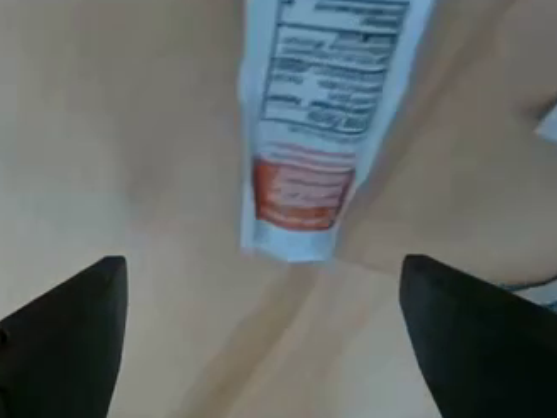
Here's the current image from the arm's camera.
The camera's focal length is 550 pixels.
Does the spot at pixel (300,41) or the spot at pixel (21,390) sit farther from the camera?
the spot at pixel (300,41)
From the camera, how far is the packet at (329,100)?
9.2 centimetres
Looking at this photo, is the spot at pixel (358,386) or the spot at pixel (459,66) farther from where the picture was taken?
the spot at pixel (358,386)
What depth would a depth sensor at the camera report for the spot at pixel (393,141)?
10.4 centimetres
What's the distance from my viewpoint to the spot at pixel (459,129)?
10.3 centimetres
Give me the range from the camera to the spot at pixel (415,220).
11.7 centimetres
